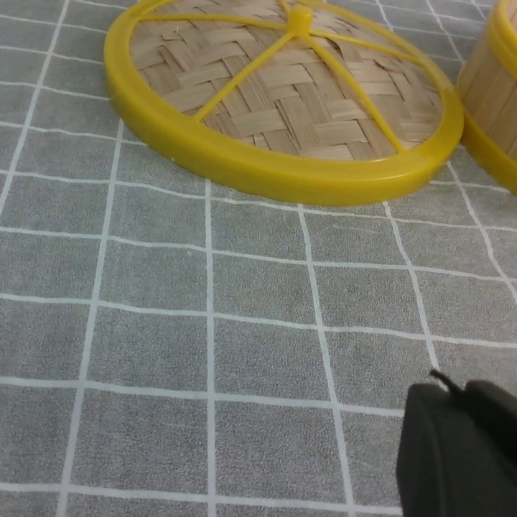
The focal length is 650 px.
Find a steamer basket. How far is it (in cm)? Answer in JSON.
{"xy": [270, 90], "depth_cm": 35.2}
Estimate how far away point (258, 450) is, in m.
0.232
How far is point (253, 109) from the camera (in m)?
0.343
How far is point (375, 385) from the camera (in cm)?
26.1
